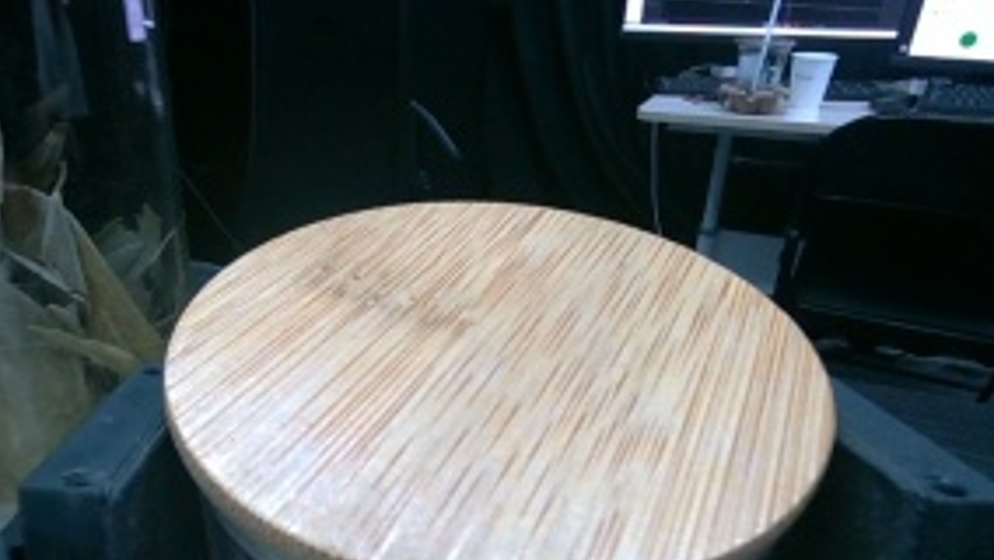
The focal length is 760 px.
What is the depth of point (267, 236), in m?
1.780
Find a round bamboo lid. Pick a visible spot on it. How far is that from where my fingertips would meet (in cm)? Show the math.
Where the fingertips would meet: at (464, 390), depth ≈ 11.2 cm
Round bamboo lid: at (502, 407), depth ≈ 6.0 cm
Ahead = object depth − fingertip depth = 6.0 − 11.2 = -5.2 cm
Right of the fingertips ≈ -0.1 cm
Down from the fingertips ≈ -0.2 cm
Straight-line distance = √(ahead² + right² + down²) = √((-5.2)² + (-0.1)² + (-0.2)²) = 5.2 cm
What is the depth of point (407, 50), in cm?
151.9
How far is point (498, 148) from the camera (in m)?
2.202
